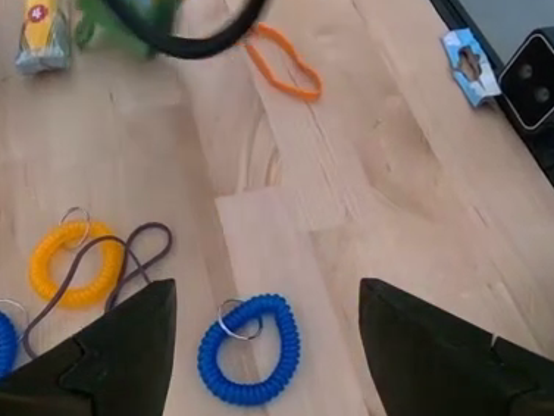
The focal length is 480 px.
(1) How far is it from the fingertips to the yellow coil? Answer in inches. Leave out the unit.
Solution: 7.6
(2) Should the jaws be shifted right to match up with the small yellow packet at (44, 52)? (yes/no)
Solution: no
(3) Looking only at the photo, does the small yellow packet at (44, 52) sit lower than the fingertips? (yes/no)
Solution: no
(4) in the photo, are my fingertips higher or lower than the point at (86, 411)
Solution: higher
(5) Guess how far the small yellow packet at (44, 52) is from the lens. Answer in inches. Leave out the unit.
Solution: 12.5
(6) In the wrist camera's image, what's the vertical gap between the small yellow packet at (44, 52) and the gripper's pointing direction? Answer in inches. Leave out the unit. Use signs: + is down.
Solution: -2.1
